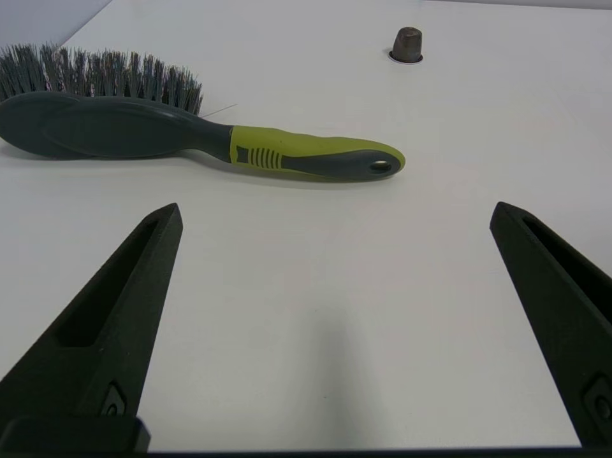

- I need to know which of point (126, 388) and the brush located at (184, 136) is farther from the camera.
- the brush located at (184, 136)
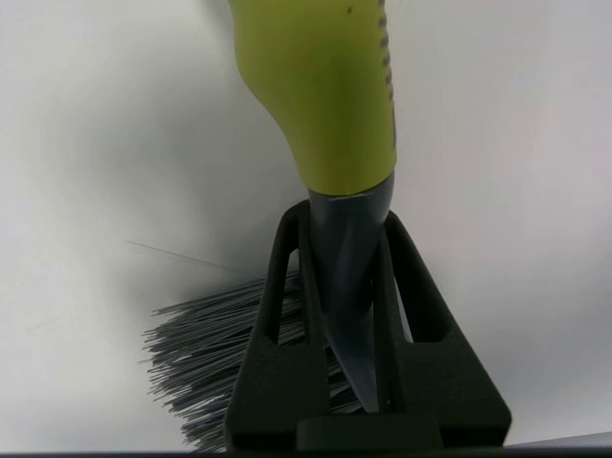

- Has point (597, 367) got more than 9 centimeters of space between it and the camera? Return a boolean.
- true
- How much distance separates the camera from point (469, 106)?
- 10.5 centimeters
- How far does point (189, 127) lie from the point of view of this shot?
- 10.8 centimeters
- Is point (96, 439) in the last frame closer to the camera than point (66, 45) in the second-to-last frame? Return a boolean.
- true
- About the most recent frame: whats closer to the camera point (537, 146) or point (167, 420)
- point (537, 146)
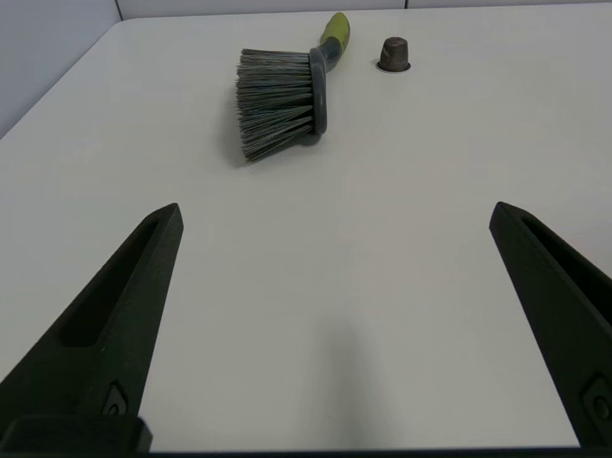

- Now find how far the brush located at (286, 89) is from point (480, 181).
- 16.2 centimeters
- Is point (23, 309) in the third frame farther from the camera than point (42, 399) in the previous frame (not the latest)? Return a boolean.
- true
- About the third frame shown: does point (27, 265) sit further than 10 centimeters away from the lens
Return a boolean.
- true
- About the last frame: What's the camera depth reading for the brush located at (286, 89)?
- 32.3 centimeters
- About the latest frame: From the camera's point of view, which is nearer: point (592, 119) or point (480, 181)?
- point (480, 181)
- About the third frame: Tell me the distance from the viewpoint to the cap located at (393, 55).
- 41.9 centimeters
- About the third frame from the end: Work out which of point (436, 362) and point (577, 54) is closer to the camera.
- point (436, 362)
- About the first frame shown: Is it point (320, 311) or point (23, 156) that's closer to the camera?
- point (320, 311)
